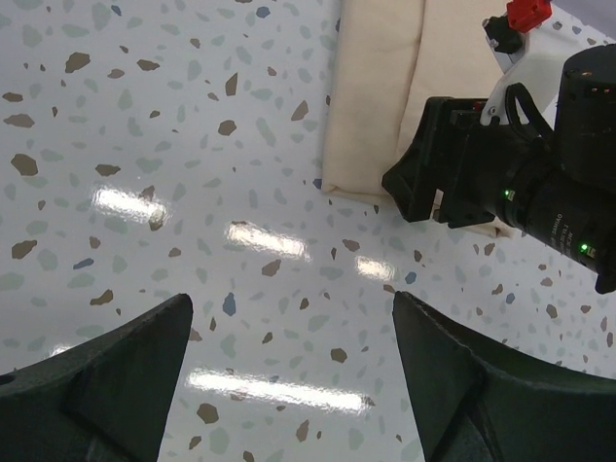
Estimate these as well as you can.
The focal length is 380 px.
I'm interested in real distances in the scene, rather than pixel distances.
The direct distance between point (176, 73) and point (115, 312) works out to 23 cm.
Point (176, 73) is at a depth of 37 cm.
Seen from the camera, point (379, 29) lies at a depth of 40 cm.
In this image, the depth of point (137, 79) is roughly 35 cm.
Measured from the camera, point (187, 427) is 34 cm away.
